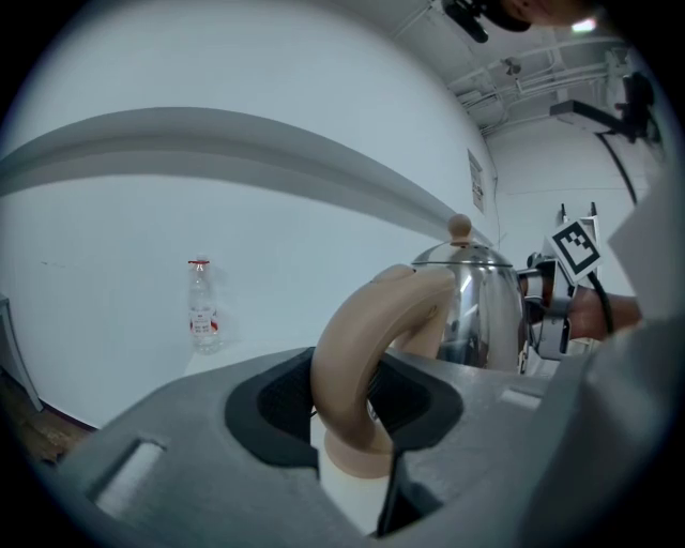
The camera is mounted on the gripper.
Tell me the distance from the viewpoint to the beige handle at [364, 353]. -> ~8.3 centimetres
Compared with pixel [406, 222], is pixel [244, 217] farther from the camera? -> no
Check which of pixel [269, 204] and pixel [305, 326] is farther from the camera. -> pixel [305, 326]
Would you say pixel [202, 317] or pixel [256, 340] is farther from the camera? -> pixel [256, 340]
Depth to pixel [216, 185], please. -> ~40.7 centimetres
